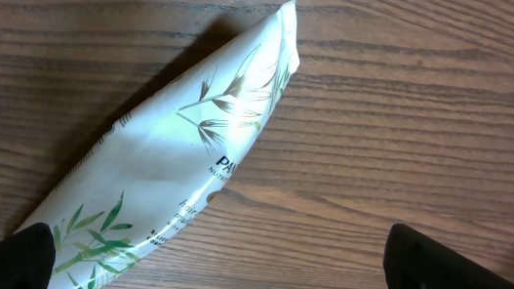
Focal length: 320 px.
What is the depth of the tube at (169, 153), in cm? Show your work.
Real size ≈ 5.7 cm
Opposite edges: (129, 113), (212, 196)
Apparent size = √((212 − 129)² + (196 − 113)²) = 117 px
Depth = focal length × real size ÷ apparent size = 320 × 5.7 ÷ 117 = 15.6 cm
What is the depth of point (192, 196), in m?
0.14
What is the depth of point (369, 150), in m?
0.22
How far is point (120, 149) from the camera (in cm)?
15.2
